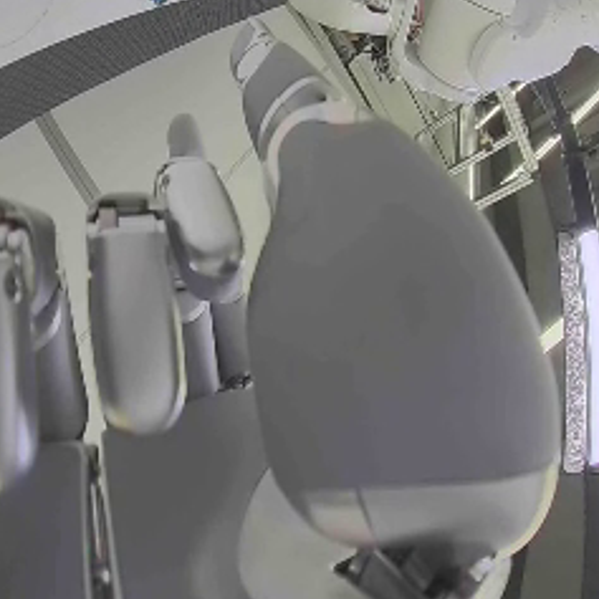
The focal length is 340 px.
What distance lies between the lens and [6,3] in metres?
0.128

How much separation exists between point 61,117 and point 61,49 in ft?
2.883

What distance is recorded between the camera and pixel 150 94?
42.15 inches

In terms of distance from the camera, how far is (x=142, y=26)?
30.3 centimetres

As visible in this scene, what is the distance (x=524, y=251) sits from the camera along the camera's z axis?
2469 millimetres

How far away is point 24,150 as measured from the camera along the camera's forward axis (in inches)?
30.62

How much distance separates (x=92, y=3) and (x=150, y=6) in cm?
9.1

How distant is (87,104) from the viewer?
3.019ft

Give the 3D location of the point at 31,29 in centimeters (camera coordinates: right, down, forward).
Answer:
(-20.1, -14.7, 16.6)

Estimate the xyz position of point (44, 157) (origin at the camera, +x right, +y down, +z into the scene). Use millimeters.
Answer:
(-792, -305, 827)

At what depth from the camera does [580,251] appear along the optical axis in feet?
1.750

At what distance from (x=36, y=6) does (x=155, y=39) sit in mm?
229

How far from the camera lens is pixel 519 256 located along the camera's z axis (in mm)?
2486

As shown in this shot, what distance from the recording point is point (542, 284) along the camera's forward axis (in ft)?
7.783

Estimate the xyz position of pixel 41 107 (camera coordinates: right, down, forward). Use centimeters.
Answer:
(-27.3, -14.5, 26.7)
